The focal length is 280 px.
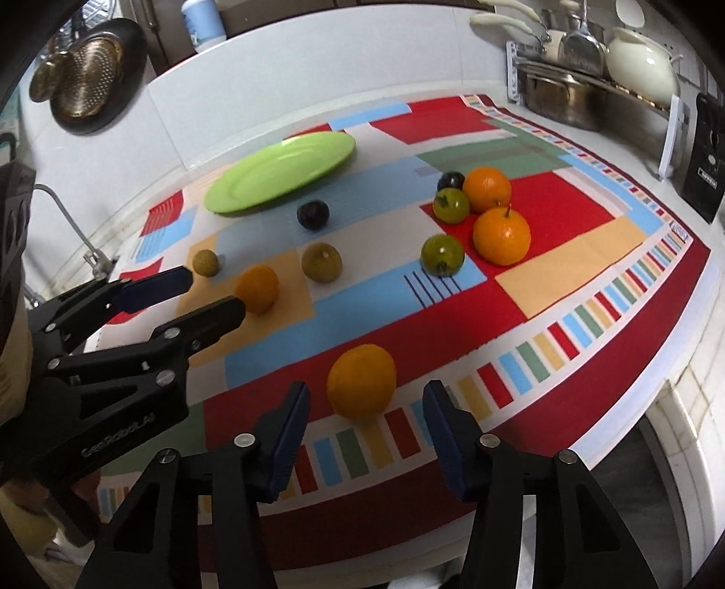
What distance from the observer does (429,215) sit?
0.720ft

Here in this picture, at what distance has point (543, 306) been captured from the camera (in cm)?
14.9

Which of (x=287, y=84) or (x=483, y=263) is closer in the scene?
(x=483, y=263)

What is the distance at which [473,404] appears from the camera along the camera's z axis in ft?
0.414

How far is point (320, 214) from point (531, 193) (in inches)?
7.98

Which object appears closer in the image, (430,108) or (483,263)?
(483,263)

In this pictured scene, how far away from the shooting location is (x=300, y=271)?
20.7 centimetres

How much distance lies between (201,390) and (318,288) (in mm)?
110

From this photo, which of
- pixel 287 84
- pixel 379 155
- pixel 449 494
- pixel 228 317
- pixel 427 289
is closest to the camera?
pixel 449 494

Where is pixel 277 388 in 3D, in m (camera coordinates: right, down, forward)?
(-0.051, 0.045, 0.152)

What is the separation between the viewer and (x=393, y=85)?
0.404m

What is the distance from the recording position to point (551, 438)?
0.105m

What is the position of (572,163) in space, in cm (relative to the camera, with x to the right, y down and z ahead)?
(27.1, -19.4, 25.3)

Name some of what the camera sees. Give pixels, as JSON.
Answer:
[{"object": "tap", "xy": [68, 222]}]

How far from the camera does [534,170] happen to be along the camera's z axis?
0.247 m

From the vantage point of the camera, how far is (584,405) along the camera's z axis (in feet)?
0.356

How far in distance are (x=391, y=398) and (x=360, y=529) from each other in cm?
6.7

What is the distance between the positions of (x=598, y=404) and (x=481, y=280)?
0.109m
